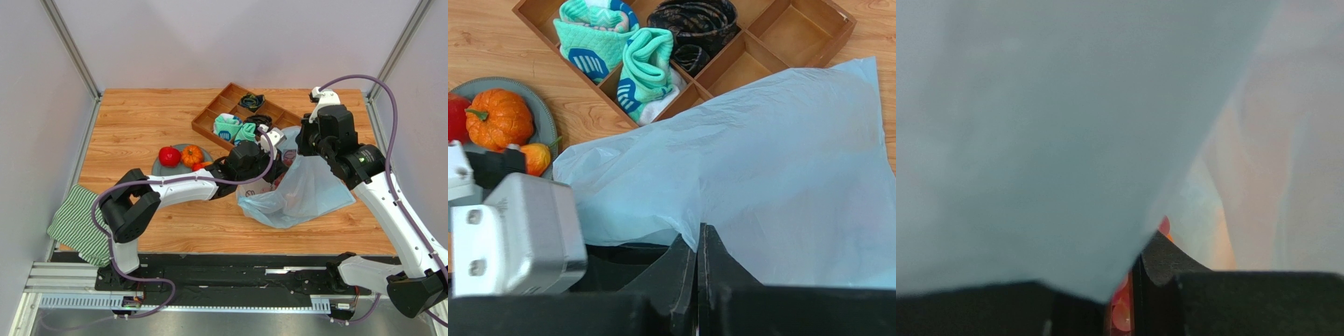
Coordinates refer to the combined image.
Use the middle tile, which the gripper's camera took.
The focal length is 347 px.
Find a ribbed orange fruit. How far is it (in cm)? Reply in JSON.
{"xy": [499, 119], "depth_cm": 42.1}
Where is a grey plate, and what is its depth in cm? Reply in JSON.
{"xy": [545, 121], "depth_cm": 45.3}
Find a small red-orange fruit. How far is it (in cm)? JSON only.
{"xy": [536, 158], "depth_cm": 42.0}
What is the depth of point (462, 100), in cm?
44.5
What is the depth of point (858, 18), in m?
0.429
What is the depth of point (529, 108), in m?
0.461
